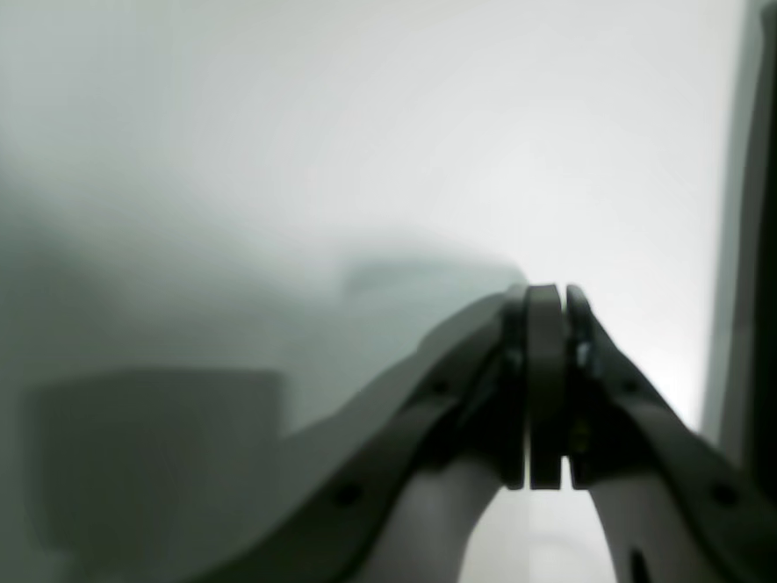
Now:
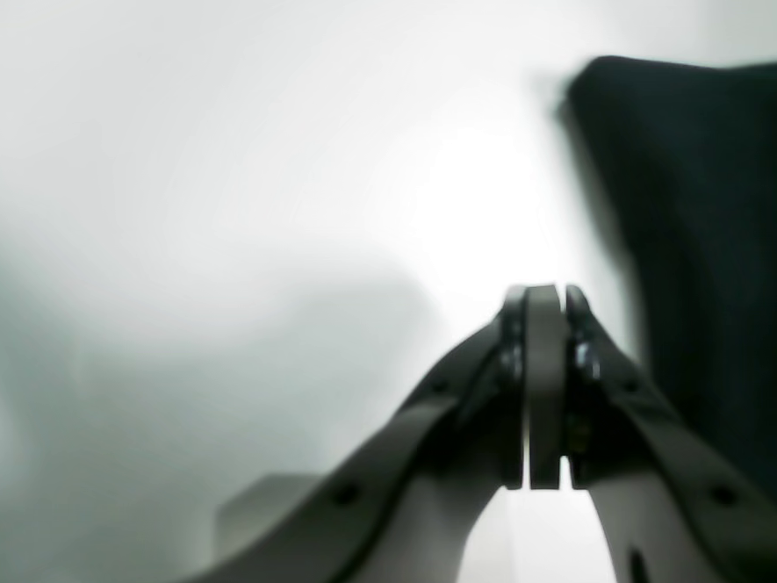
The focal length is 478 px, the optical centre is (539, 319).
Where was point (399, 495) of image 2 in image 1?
on the gripper
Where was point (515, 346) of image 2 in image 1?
on the gripper
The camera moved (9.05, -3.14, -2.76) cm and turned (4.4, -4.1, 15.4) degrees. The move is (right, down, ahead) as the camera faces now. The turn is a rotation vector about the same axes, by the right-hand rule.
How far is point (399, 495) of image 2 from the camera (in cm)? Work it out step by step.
Match in image 1: it moves with the camera, so can't triangulate
Depth ≈ 6.1 cm
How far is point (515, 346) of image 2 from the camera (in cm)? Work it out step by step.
Match in image 1: it moves with the camera, so can't triangulate
Depth ≈ 9.4 cm
